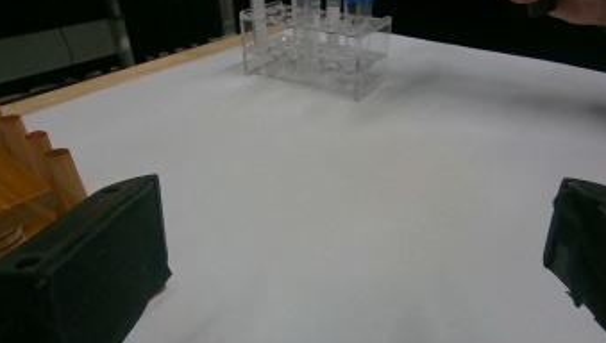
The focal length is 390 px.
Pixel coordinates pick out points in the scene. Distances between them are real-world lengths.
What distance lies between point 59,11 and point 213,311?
6.668 feet

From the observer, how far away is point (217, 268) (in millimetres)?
225

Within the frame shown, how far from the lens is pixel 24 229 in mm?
160

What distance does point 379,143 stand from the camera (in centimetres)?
34.4

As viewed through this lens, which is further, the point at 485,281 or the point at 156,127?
the point at 156,127

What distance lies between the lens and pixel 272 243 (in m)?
0.242

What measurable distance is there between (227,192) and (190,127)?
0.374ft

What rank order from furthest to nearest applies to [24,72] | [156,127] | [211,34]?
1. [211,34]
2. [24,72]
3. [156,127]

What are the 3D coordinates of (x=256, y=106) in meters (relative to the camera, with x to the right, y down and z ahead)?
(-0.049, -0.069, 0.413)

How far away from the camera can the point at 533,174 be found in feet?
0.983

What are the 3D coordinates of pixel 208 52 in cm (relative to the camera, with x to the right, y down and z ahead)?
(-15.1, -19.0, 62.8)

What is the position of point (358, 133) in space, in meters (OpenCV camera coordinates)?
(0.052, -0.036, 0.362)

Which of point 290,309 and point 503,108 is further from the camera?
point 503,108

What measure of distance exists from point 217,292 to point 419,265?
0.380ft

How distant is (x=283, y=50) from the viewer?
44.8 cm

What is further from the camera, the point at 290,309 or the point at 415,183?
the point at 415,183

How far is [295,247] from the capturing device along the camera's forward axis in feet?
0.783

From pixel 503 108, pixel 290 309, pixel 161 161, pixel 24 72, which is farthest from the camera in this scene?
pixel 24 72

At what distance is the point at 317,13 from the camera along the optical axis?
412mm

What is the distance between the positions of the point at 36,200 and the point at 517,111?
414 mm

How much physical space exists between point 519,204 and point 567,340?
0.108m

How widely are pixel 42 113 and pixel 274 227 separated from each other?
30.0 centimetres

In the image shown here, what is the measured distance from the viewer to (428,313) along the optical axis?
0.644 ft
